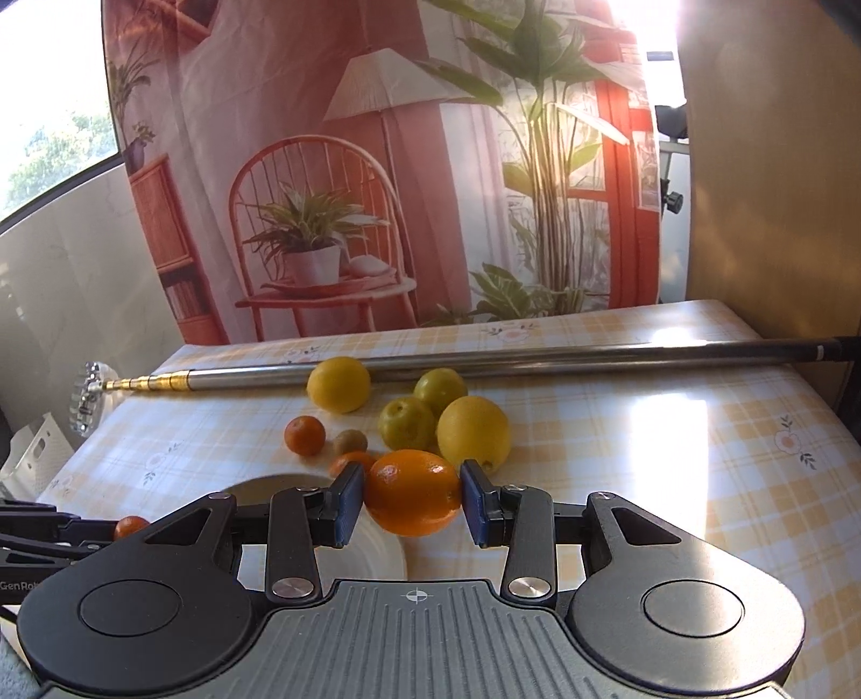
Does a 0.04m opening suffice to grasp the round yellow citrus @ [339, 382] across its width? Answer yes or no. No
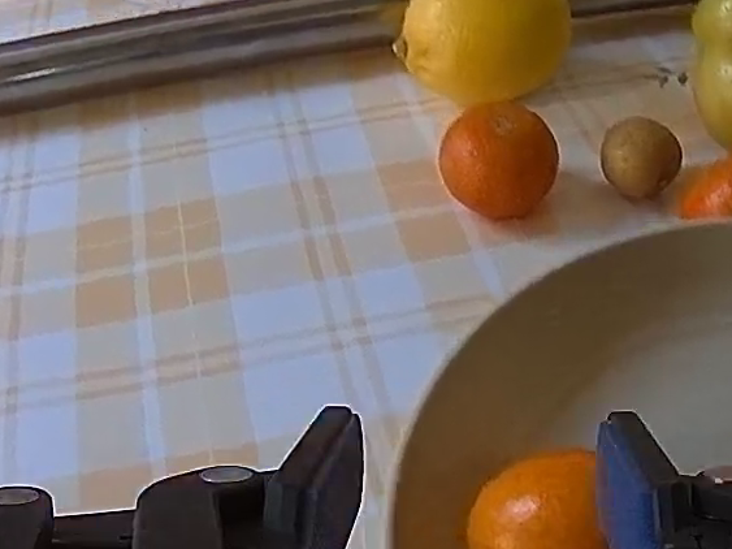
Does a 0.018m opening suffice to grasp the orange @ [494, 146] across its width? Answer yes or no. No
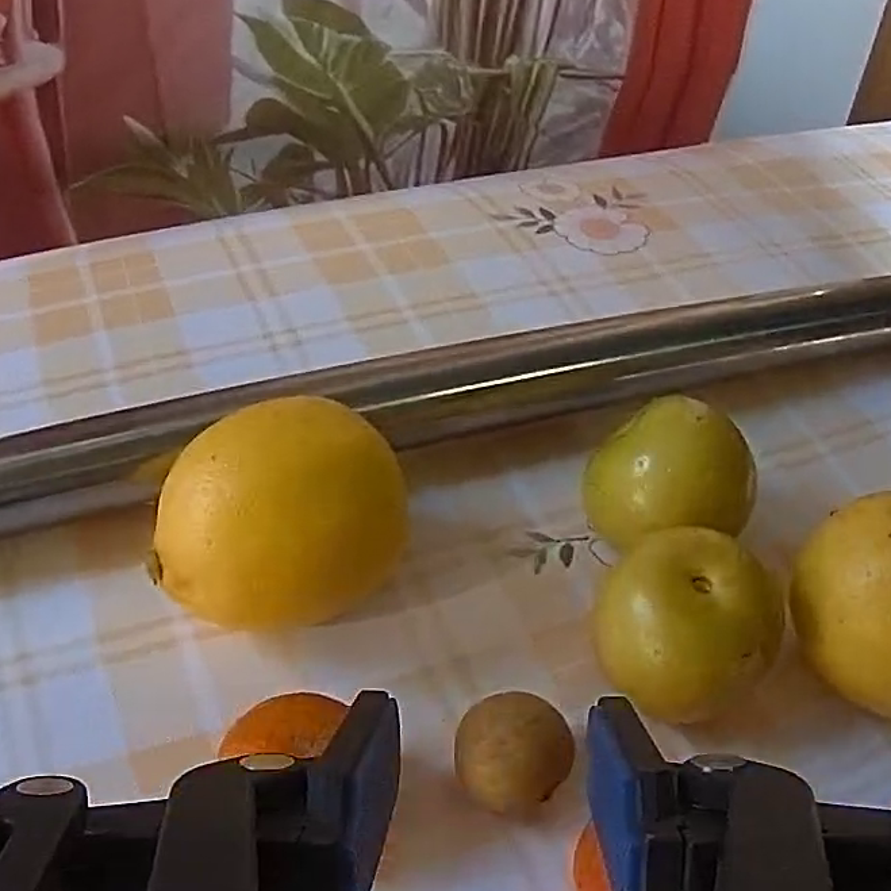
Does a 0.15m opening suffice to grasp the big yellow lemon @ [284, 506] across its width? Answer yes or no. Yes
